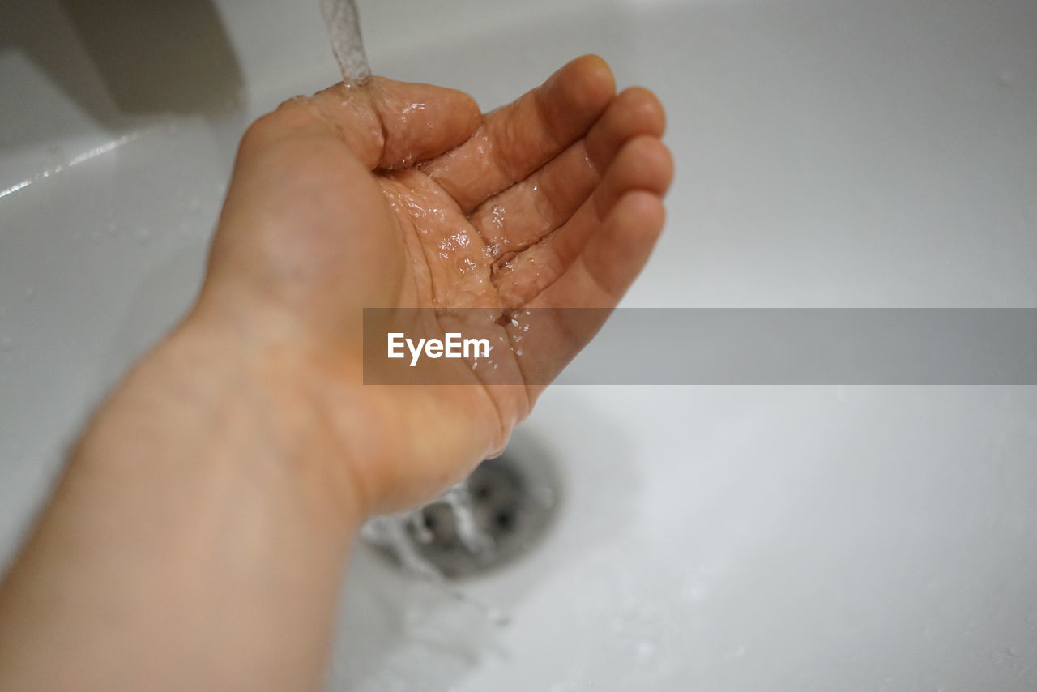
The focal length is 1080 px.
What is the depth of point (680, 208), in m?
0.359
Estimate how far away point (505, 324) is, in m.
0.299
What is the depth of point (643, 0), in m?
0.331
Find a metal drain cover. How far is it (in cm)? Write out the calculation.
Pixel: (486, 520)
Endpoints: (395, 561), (555, 476)
Apparent span = √((555 - 395)² + (561 - 476)²) = 181 px
Actual span ≈ 6.2 cm
Depth = focal length × actual span / apparent span = 1080 × 6.2 / 181 = 37.0 cm
